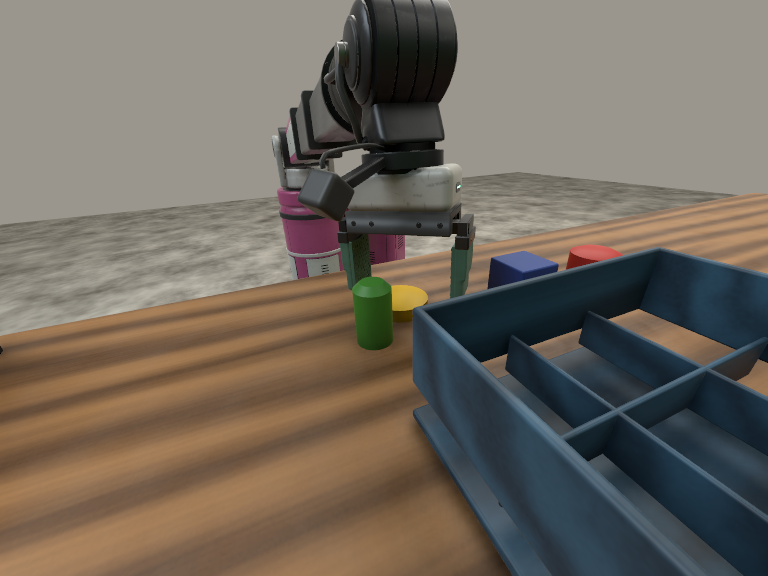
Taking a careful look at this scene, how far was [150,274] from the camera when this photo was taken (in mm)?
2557

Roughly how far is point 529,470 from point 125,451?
21.9cm

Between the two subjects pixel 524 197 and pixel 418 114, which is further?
pixel 524 197

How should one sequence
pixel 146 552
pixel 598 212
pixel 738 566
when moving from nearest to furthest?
pixel 738 566 → pixel 146 552 → pixel 598 212

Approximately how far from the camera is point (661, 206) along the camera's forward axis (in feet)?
12.923

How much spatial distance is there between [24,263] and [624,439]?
4518 millimetres

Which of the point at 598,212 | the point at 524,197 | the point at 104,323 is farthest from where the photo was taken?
the point at 524,197

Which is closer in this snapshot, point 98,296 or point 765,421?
point 765,421

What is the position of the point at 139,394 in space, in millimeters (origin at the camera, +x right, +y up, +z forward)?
(-177, -77, 224)

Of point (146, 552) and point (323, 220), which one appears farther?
point (323, 220)

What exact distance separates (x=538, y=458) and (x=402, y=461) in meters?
0.095

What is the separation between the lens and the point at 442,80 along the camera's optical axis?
0.226 meters

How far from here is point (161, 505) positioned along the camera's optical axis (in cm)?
15.4

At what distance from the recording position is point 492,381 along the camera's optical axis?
0.359ft

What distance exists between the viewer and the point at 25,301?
2.190 metres

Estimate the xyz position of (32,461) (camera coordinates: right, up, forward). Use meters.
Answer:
(-0.203, -0.100, 0.179)

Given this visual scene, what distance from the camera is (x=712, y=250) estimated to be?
42.9cm

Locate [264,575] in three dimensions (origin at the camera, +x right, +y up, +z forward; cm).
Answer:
(-4.9, -11.8, 12.7)

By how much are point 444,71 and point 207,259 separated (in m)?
3.095

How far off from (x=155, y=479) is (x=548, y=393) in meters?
0.218

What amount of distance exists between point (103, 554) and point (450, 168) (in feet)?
0.953

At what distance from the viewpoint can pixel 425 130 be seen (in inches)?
9.40

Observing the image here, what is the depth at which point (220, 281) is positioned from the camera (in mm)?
2366
